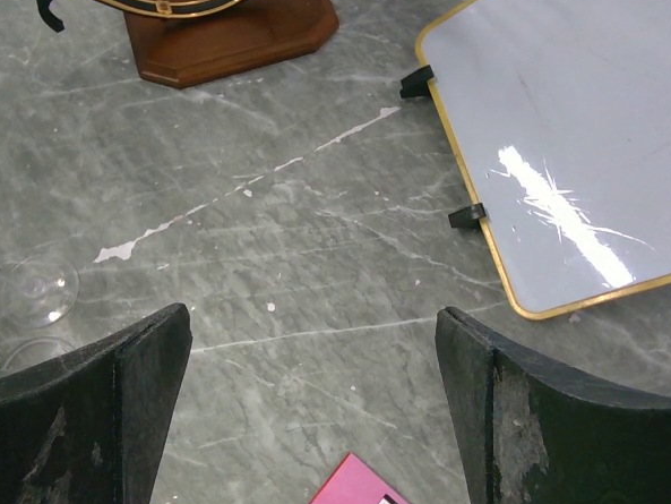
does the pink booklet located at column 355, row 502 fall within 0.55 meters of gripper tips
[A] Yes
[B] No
A
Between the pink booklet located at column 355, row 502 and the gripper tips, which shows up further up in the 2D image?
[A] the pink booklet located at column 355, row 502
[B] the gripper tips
B
